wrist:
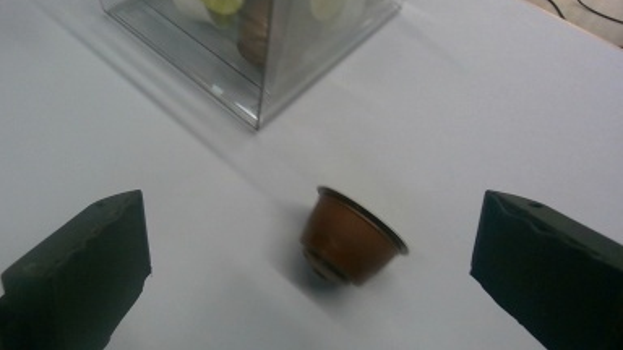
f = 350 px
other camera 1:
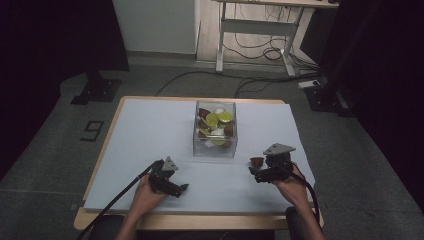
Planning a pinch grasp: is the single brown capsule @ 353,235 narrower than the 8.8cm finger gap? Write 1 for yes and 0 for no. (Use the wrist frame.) 1
